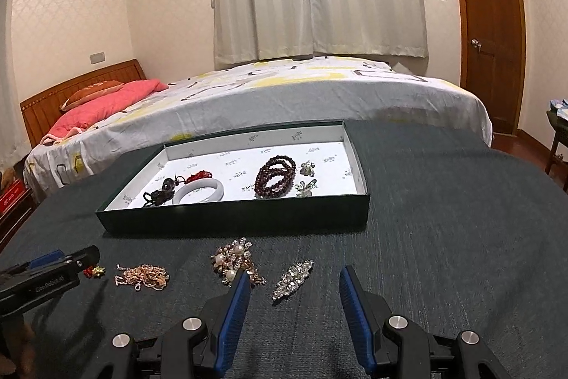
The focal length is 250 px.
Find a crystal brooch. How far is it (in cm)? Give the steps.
Location: (294, 285)
Edges: (272, 301), (310, 260)
Apparent size = sqrt((310 - 272)**2 + (301 - 260)**2) = 56 px
Physical size ~ 4.3 cm
Depth = focal length * physical size / apparent size = 250 * 4.3 / 56 = 19.2 cm
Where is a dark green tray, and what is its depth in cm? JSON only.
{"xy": [235, 221], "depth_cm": 23.4}
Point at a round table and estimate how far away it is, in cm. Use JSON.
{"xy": [475, 246], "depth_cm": 18.7}
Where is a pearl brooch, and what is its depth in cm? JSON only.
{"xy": [235, 260], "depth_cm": 19.5}
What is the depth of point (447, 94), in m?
0.482
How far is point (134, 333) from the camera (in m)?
0.155
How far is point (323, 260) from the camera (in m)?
0.203
